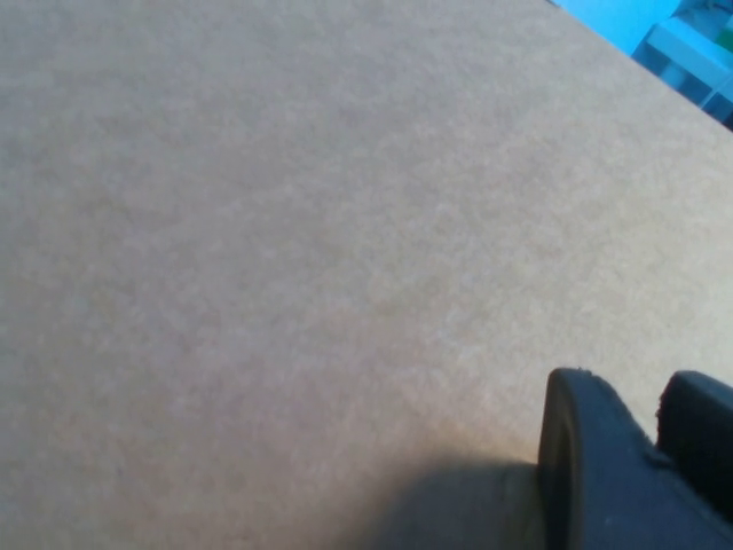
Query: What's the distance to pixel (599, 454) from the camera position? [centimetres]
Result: About 8.0 centimetres.
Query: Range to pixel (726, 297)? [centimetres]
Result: About 14.8 centimetres.
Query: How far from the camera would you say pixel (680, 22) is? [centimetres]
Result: About 106.0 centimetres.
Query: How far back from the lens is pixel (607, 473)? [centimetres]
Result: About 7.3 centimetres.
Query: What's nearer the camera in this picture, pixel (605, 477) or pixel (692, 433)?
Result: Pixel (605, 477).
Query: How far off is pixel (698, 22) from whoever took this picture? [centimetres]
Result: About 106.8 centimetres.
